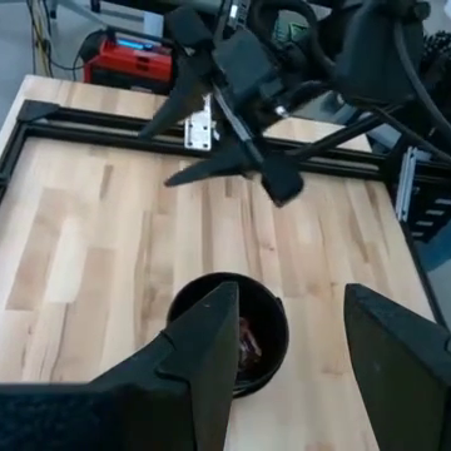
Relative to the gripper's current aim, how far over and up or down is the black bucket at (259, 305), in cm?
Shift it 0.7cm left and 22.1cm down.

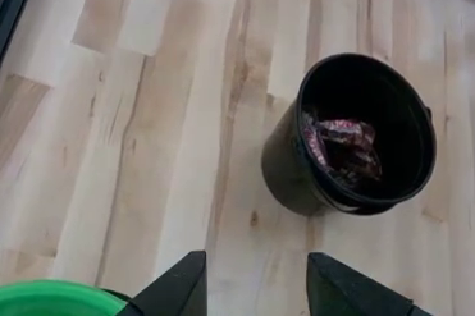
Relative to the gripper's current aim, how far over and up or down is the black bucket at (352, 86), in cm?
Shift it 12.2cm right and 1.8cm up.

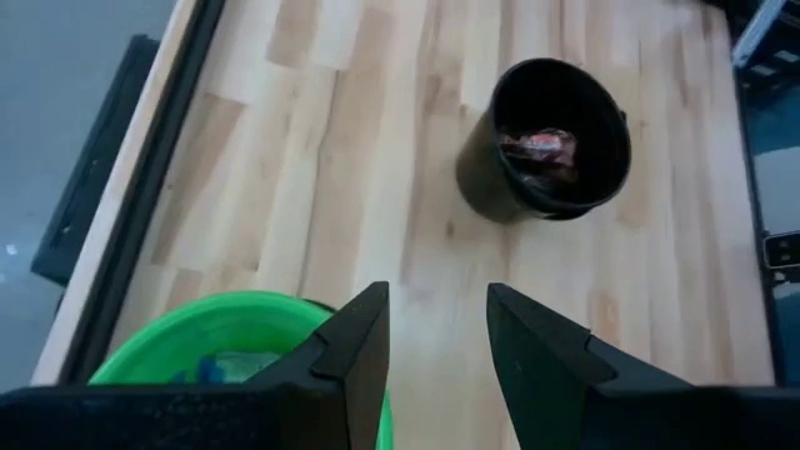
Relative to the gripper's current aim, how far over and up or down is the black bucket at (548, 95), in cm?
Shift it 13.5cm right and 4.3cm up.

